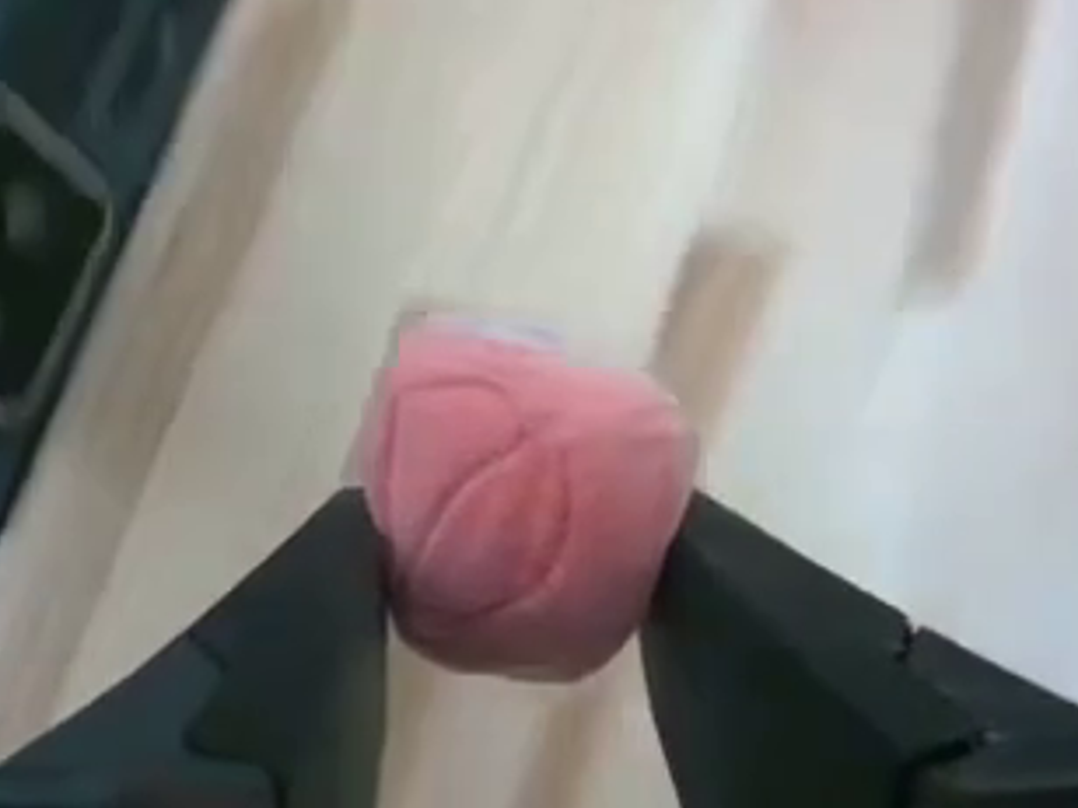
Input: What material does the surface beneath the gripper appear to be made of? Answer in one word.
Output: Wood
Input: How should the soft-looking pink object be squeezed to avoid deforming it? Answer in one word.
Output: Gently
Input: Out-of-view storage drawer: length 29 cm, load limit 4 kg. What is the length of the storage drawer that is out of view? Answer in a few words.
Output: 29 cm
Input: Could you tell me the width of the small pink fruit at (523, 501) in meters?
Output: 0.026 metres.
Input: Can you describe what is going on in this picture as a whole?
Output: Two dark gripper fingers are on either side of a soft-looking pink object with curved seam-like lines on it. Below is a pale surface with light brown streaks, and part of a dark item shows at the left edge. The picture is somewhat blurry.
